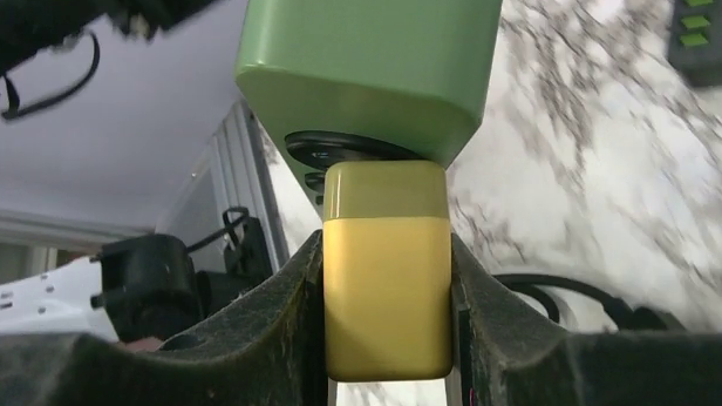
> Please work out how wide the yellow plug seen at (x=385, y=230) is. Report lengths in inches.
1.1 inches
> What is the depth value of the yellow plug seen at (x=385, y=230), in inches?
4.5 inches
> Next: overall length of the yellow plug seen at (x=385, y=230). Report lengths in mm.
48 millimetres
